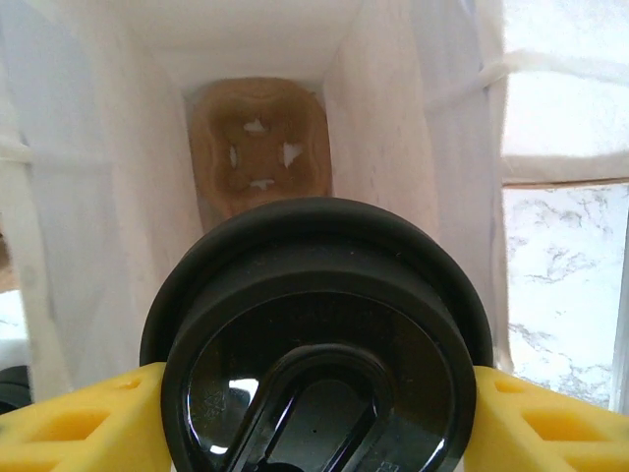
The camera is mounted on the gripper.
### At what distance from the camera does the cardboard tray at 257,147 appear?
0.340 m.

### Estimate the camera's range to the takeout coffee at 314,324.
0.077 m.

### Depth of point 80,414 from the viewer?
0.070 m.

### Which has the lower depth value, point 56,108 or point 584,118?
Point 56,108.

### Can you tell if point 320,132 is closer to the camera than point 96,441?
No.

### Estimate how far from the lens point 51,253 is.
0.100 m.

### Point 522,86 is how far from the camera?
0.352 m.

